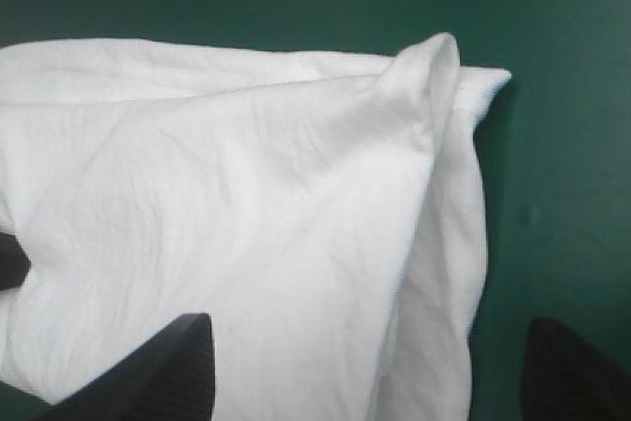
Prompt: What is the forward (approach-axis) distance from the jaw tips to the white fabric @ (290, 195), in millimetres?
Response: Looks like 105 millimetres.

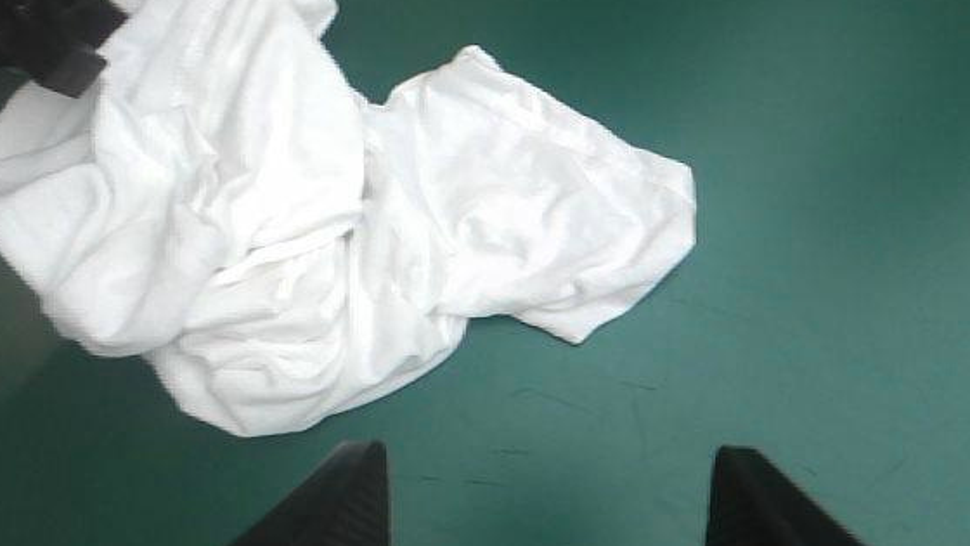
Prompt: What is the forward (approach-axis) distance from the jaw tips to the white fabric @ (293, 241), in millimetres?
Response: Looks like 257 millimetres.

